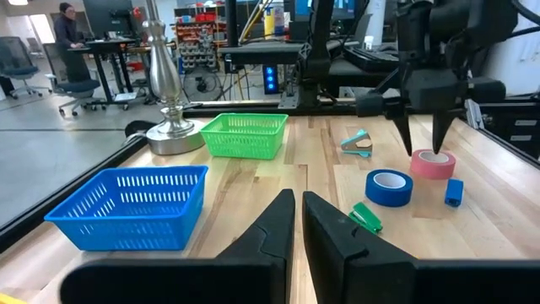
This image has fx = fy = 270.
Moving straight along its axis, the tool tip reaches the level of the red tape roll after 29.7 cm.
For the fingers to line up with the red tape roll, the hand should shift 24.1 cm to the right.
